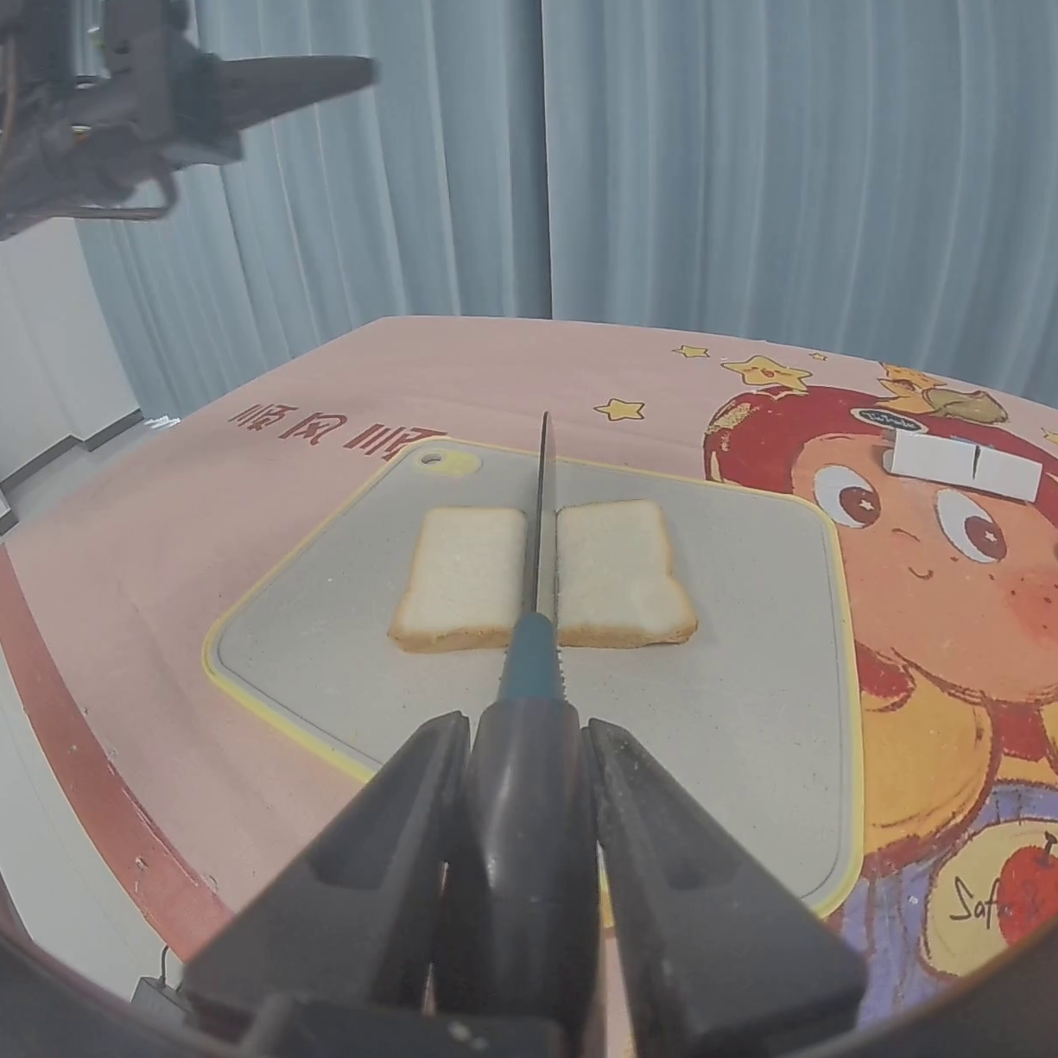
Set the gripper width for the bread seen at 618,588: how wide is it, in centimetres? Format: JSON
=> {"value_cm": 4.6}
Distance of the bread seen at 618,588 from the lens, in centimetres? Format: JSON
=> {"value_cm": 17.0}
